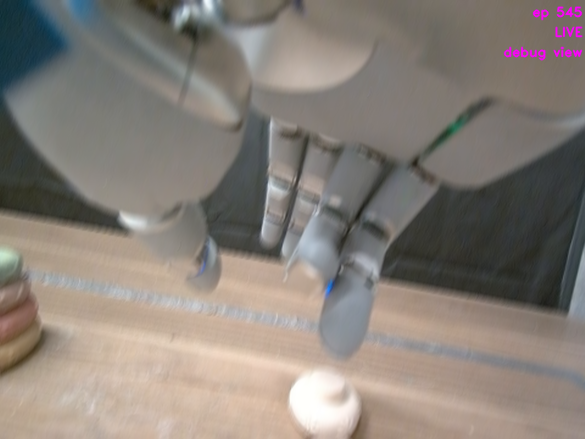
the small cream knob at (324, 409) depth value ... 0.186 m.
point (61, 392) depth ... 0.193 m.
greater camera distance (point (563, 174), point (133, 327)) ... Point (563, 174).
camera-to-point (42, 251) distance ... 0.442 m.
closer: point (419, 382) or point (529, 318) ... Point (419, 382).
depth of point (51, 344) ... 0.238 m.
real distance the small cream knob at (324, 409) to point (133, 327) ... 0.200 m.
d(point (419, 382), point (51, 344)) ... 0.320 m.
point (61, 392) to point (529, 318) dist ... 0.632 m.
